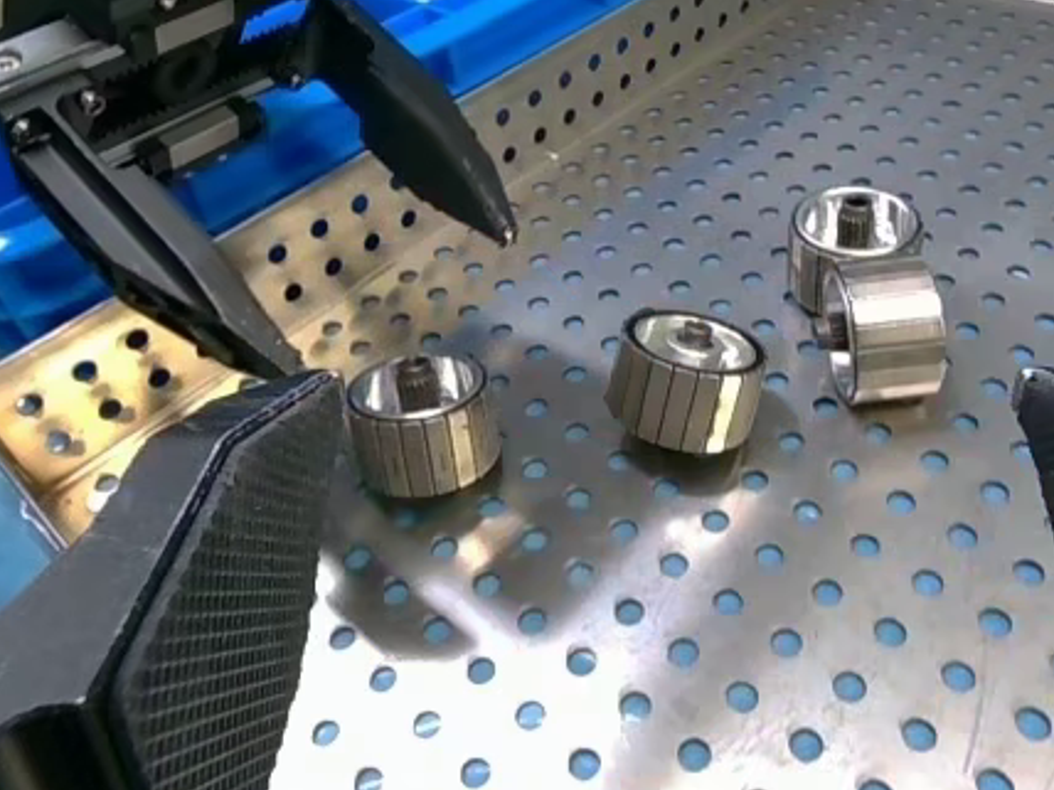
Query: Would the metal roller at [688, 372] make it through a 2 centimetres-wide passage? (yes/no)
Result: No
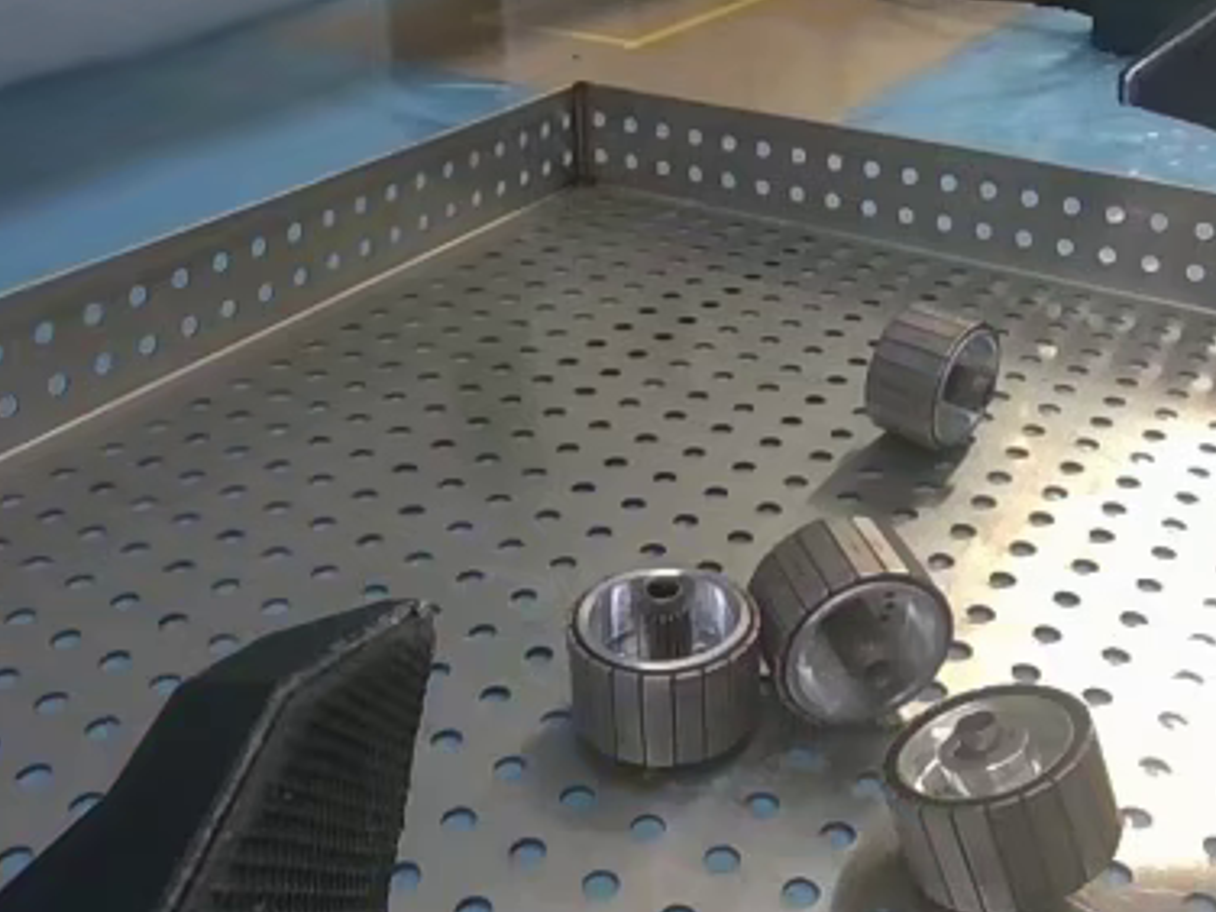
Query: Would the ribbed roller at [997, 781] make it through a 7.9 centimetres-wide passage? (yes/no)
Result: Yes
